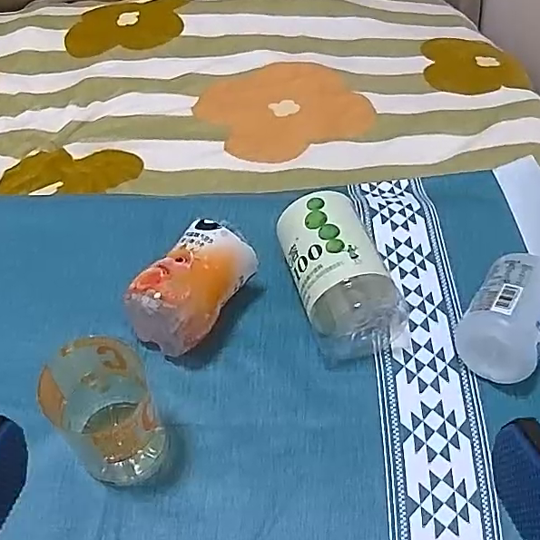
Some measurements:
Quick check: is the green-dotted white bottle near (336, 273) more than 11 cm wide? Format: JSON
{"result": false}
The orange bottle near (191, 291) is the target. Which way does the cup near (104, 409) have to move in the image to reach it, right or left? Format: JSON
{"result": "right"}
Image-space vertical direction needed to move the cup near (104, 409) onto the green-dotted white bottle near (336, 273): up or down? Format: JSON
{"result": "up"}
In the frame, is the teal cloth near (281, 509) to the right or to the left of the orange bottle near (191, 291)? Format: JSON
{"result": "right"}
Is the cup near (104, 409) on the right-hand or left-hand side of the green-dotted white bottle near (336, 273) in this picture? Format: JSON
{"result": "left"}
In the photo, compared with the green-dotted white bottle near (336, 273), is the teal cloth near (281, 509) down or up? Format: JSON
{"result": "down"}
